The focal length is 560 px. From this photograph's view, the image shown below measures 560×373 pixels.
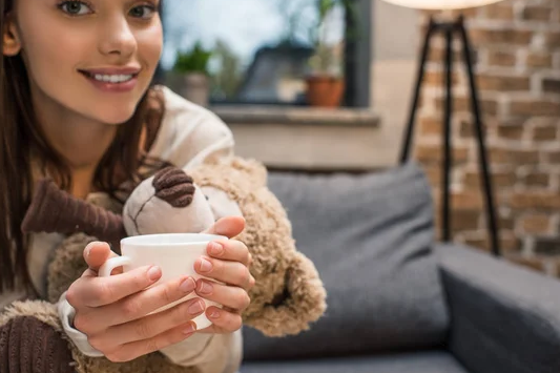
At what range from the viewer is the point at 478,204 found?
6.37ft

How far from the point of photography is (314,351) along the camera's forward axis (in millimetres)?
1202

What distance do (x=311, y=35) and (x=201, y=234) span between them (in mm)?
1581

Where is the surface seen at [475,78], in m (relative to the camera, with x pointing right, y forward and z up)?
(0.64, 1.87, 0.36)

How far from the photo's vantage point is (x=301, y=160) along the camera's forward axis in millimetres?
1882

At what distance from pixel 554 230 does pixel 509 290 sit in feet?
3.38

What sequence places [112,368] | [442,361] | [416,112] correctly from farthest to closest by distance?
[416,112]
[442,361]
[112,368]

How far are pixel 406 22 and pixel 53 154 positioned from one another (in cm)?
137

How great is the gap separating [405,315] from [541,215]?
0.97m

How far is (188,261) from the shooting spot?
559 mm

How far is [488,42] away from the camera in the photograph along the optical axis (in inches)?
74.2

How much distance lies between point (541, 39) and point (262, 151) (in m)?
1.01

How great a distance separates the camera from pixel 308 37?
2.06 metres

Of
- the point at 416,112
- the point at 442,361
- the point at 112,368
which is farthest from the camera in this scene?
the point at 416,112

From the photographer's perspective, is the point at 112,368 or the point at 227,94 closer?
the point at 112,368

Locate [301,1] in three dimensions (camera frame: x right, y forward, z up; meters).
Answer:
(0.08, 2.05, 0.67)

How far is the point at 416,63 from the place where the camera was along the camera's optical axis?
1.88m

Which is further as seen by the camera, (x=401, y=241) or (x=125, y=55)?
(x=401, y=241)

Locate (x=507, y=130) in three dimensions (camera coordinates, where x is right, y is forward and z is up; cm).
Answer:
(77, 191, 19)

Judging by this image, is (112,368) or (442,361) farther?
(442,361)

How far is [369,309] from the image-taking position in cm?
121

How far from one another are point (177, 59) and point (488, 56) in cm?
103

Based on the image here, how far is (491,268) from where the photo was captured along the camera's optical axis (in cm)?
125
